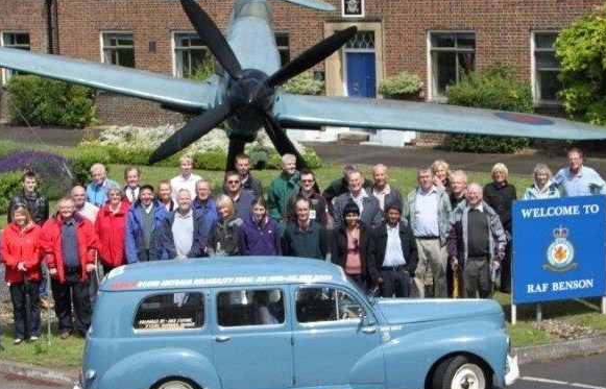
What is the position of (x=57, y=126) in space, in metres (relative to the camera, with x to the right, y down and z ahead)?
(-7.27, -2.01, 40.55)

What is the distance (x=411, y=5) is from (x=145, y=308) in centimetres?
2370

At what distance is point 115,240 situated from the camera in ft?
51.0

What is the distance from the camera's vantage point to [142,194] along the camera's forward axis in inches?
622

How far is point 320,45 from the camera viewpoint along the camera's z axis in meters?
20.2

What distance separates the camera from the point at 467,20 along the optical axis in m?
33.9

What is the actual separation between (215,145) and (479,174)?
19.0 ft

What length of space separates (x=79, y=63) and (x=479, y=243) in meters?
9.69

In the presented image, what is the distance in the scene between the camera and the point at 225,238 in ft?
49.5

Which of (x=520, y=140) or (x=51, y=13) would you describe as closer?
(x=520, y=140)

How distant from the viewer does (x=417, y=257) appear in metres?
15.3

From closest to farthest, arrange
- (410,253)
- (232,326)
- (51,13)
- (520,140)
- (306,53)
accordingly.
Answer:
(232,326) < (410,253) < (306,53) < (520,140) < (51,13)

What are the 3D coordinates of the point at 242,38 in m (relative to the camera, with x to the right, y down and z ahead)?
(-0.99, -2.57, 22.52)

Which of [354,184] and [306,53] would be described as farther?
[306,53]

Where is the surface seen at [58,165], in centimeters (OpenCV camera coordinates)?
(-459, -55, 2572)

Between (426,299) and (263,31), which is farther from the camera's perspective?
(263,31)

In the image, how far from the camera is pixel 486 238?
50.8 feet

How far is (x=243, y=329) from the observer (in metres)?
12.3

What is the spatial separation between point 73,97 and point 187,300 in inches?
1129

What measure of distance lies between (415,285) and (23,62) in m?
8.66

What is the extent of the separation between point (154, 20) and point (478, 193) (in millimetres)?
25959

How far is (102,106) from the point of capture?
4101 centimetres

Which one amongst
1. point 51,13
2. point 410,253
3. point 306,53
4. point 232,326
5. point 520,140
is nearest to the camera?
point 232,326
